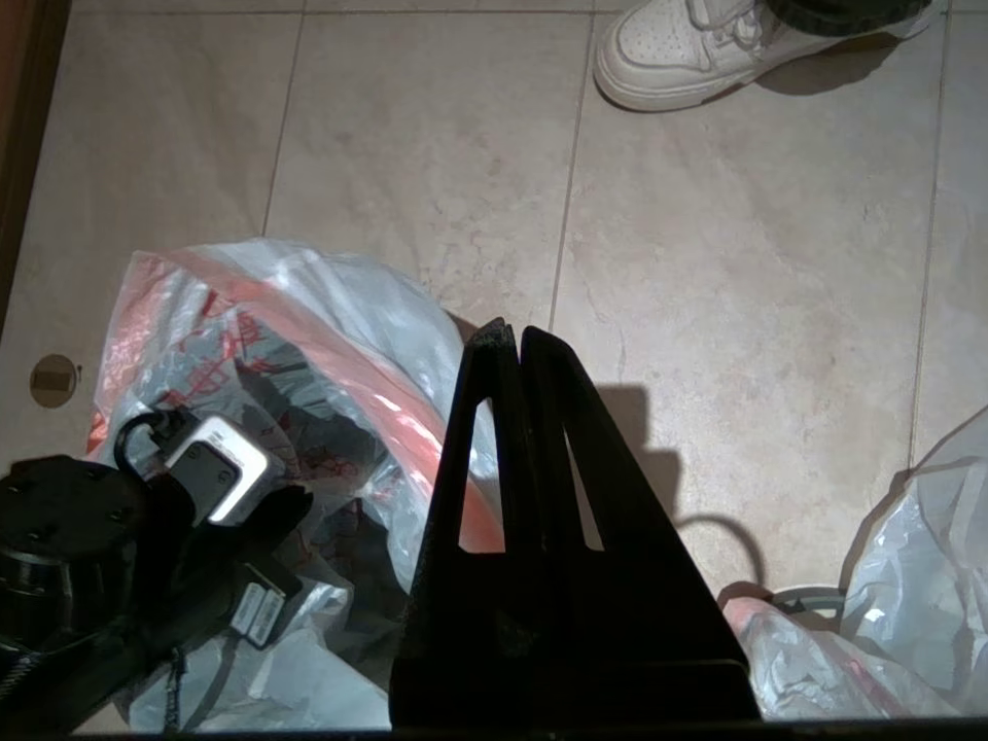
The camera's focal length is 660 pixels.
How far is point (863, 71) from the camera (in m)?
0.56
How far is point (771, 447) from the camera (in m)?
0.55
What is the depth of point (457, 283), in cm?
62.4
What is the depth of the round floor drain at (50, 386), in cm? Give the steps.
Real size ~ 5.9 cm
Endpoints: (42, 406), (63, 356)
Size in pixels = sqrt((63 - 42)**2 + (406 - 356)**2) = 54 px
Distance from the camera = focal length * real size / size in pixels = 660 * 5.9 / 54 = 72.1 cm
